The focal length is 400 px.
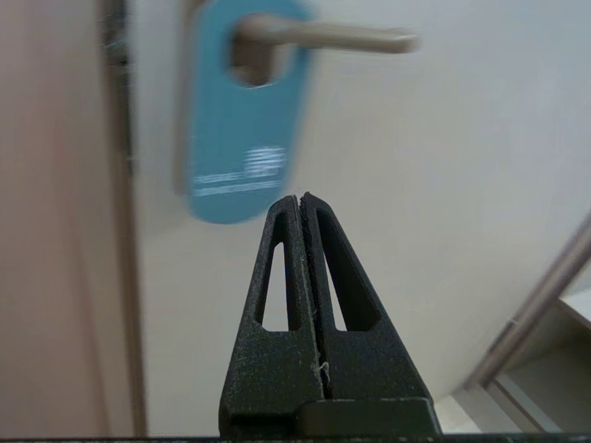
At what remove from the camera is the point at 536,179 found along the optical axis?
66.9 centimetres

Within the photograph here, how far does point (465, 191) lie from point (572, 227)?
0.403 m

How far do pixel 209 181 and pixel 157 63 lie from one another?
0.317 feet

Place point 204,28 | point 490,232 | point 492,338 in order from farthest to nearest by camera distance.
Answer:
point 492,338, point 490,232, point 204,28

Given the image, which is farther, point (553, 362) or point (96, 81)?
point (553, 362)

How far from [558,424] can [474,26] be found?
41.12 inches

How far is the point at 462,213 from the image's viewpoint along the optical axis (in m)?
0.626

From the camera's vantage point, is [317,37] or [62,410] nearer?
[317,37]

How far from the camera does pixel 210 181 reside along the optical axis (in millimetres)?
302

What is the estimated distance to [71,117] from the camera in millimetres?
295

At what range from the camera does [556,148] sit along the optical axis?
64.1 centimetres

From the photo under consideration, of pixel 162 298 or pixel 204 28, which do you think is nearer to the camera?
pixel 204 28

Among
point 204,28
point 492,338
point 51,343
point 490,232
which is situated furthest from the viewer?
point 492,338

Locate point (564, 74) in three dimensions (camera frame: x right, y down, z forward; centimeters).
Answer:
(34.4, -18.9, 54.2)

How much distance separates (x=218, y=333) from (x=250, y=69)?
0.365 meters

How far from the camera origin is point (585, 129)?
0.645 metres

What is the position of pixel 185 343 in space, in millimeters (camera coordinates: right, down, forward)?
(-143, 157, 503)

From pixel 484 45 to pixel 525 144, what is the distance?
0.682 feet

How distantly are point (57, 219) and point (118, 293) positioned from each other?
100 millimetres

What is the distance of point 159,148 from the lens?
0.332 m

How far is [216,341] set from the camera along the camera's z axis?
53.0 centimetres

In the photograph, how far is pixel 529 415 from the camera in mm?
1077

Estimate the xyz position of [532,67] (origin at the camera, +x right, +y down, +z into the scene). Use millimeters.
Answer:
(283, -185, 505)
